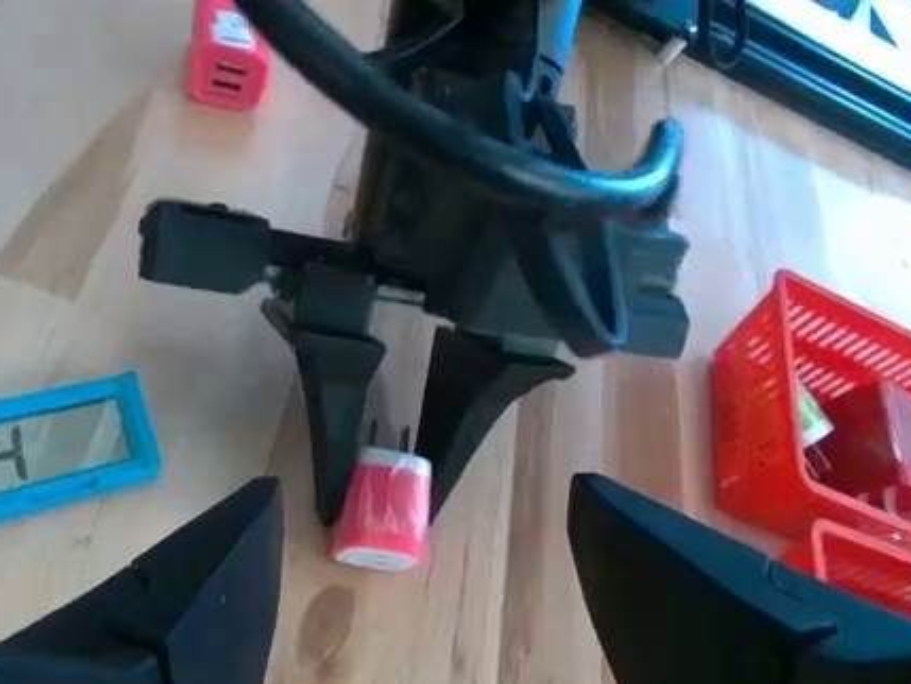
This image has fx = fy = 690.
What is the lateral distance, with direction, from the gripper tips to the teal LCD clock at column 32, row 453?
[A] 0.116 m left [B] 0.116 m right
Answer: A
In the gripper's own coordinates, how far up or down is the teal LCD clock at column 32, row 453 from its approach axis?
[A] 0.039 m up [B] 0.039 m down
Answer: B
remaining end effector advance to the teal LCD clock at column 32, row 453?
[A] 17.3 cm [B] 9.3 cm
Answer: B
